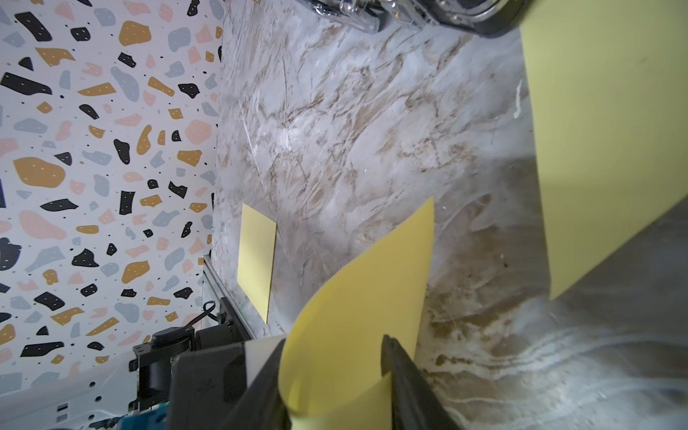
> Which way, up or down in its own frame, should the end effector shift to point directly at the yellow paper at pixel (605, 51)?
Up.
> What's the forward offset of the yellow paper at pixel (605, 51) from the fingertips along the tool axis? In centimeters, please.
~6 cm.
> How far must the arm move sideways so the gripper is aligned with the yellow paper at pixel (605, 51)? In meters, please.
Right 0.11 m.
